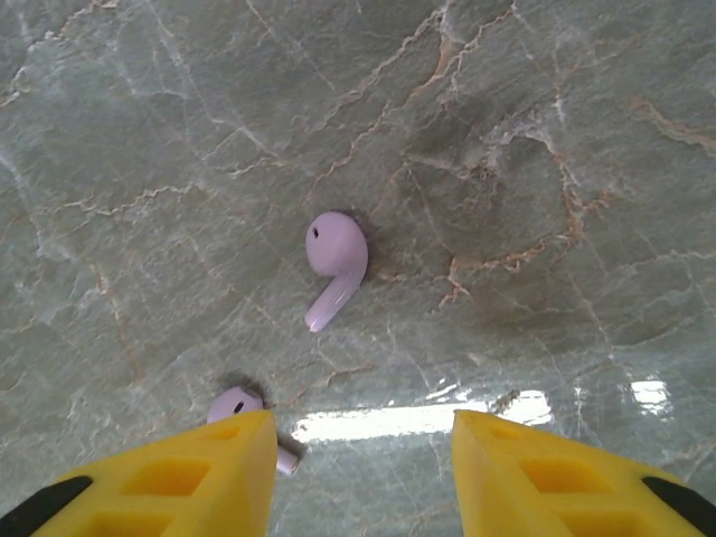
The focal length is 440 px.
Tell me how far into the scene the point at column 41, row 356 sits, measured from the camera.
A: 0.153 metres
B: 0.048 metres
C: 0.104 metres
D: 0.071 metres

A

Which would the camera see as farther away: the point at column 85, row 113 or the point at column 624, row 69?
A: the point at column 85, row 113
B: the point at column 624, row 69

A

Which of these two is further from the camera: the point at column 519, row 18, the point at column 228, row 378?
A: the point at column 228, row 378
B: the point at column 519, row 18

A

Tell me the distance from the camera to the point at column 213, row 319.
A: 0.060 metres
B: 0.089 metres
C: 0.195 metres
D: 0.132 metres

D

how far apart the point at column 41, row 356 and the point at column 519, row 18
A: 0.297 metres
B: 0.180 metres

B

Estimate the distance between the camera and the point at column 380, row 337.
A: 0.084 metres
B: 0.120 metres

B

